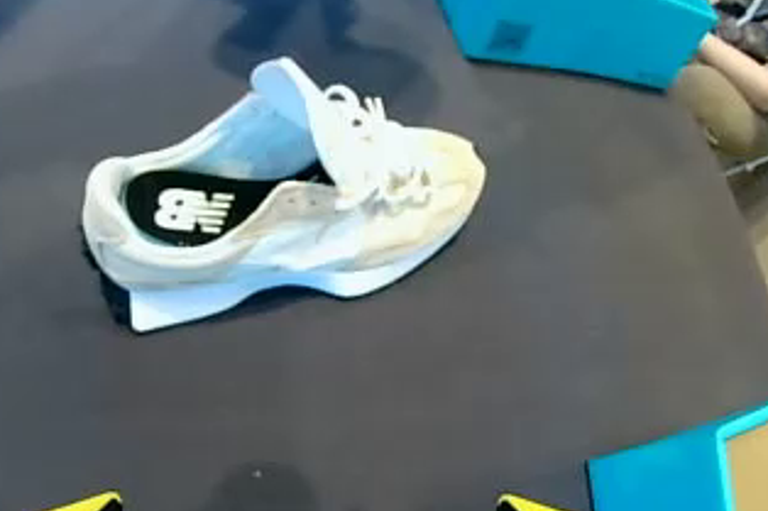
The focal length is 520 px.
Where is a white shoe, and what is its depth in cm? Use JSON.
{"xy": [302, 191], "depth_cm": 27.4}
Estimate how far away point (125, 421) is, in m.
0.332
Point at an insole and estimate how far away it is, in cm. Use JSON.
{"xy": [182, 206], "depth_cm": 30.8}
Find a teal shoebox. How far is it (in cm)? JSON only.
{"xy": [615, 15], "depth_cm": 40.2}
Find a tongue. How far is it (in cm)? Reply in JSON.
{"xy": [280, 81], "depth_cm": 26.2}
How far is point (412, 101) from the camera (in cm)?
44.7
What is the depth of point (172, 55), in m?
0.449
